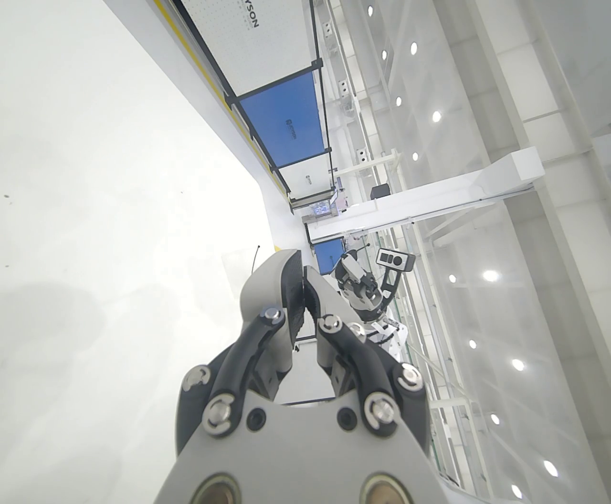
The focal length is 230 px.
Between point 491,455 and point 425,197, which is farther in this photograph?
point 491,455

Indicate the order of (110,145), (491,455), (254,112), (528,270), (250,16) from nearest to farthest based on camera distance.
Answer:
(110,145) < (250,16) < (254,112) < (528,270) < (491,455)

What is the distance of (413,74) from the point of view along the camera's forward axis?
10.866 ft

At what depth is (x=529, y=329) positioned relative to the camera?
246.5 cm

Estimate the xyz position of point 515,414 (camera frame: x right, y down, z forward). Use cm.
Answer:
(303.9, 210.3, 283.8)

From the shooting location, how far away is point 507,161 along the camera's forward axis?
196.0 centimetres

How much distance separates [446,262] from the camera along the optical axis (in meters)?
3.746

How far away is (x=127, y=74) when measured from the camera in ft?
0.924

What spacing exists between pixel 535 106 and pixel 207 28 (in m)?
2.767

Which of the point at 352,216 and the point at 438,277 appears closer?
the point at 352,216

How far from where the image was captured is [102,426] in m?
0.170

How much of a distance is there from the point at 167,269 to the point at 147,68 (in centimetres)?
31.4

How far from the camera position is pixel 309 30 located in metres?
1.327

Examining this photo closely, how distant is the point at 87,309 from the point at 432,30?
4.449 metres

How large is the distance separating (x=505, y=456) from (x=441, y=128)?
502.4 cm

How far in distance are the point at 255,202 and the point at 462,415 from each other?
538.3 cm

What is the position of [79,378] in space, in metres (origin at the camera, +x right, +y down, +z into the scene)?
(-0.169, 0.091, 0.165)

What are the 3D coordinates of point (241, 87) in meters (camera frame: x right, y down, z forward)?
(-0.406, -1.304, 1.626)

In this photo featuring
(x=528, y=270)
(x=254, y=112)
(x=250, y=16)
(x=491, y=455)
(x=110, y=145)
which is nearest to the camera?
(x=110, y=145)

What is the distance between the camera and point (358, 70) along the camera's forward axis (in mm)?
4261

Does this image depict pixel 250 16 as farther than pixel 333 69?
No

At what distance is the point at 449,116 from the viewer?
2.873 m

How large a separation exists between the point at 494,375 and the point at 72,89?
4.688 m
